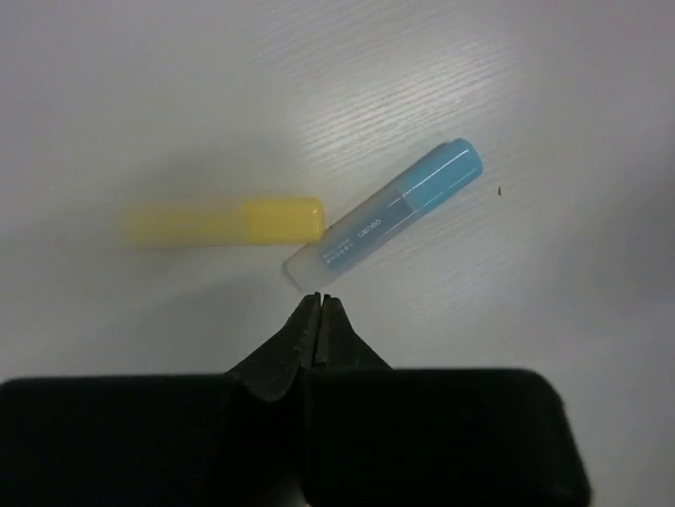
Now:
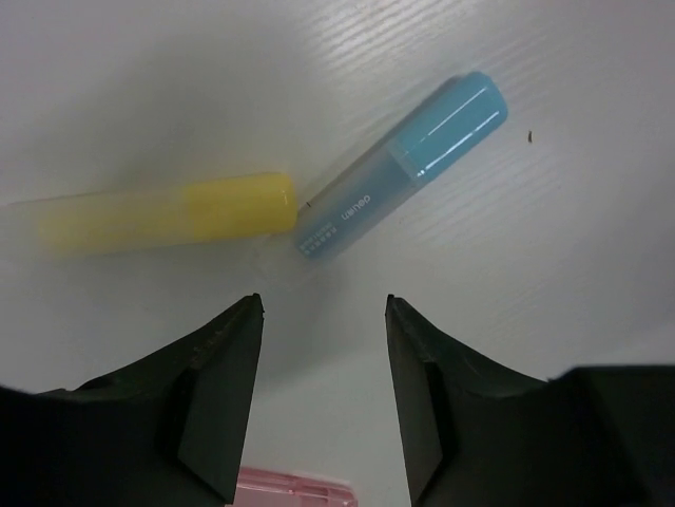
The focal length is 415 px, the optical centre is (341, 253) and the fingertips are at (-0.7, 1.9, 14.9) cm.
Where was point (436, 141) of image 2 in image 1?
[432, 184]
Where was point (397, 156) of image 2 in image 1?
[402, 192]
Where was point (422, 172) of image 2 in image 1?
[422, 207]
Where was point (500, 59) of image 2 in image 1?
[475, 134]
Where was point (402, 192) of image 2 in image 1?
[406, 220]
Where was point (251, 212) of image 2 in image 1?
[290, 223]
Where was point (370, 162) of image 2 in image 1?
[382, 196]
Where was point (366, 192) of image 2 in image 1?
[378, 217]
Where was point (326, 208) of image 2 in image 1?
[345, 228]
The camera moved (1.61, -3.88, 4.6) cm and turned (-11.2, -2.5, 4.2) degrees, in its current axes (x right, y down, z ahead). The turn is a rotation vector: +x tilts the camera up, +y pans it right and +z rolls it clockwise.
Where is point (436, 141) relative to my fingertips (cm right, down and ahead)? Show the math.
Same point in image 1: (432, 184)
Lens distortion: small
Corrected for the turn = (432, 184) rotated by (11.2, 2.5, -4.2) degrees = (448, 88)
Shift in y = 88 − 141 = -53 px
Pixels from centre = 88 − 253 = -165 px
Depth = (focal length × move down − pixels from centre × move ahead) / shift = (415 × (-3.88) − (-165) × 4.6) / (-53) = (-1610.2 − (-759)) / (-53) = -851.2 / (-53) = 16.1 cm
Right of the camera = (x − centre x) × depth / focal length = (436 − 341) × 16.1 / 415 = 3.7 cm
Down from the camera = (y − centre y) × depth / focal length = (141 − 253) × 16.1 / 415 = -4.3 cm
From the fingertips = (right, down, depth) − fingertips = (3.7, -4.3, 16.1) − (-0.7, 1.9, 14.9) = (4.4, -6.2, 1.2) cm
Between the fingers? no
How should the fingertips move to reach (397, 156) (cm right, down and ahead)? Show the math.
Same point in image 1: (402, 192)
Lens distortion: small
Corrected for the turn = (402, 192) rotated by (11.2, 2.5, -4.2) degrees = (416, 99)
Shift in y = 99 − 156 = -57 px
Pixels from centre = 99 − 253 = -154 px
Depth = (focal length × move down − pixels from centre × move ahead) / shift = (415 × (-3.88) − (-154) × 4.6) / (-57) = (-1610.2 − (-708.4)) / (-57) = -901.8 / (-57) = 15.8 cm
Right of the camera = (x − centre x) × depth / focal length = (397 − 341) × 15.8 / 415 = 2.1 cm
Down from the camera = (y − centre y) × depth / focal length = (156 − 253) × 15.8 / 415 = -3.7 cm
From the fingertips = (right, down, depth) − fingertips = (2.1, -3.7, 15.8) − (-0.7, 1.9, 14.9) = (2.8, -5.6, 0.9) cm
Between the fingers? no
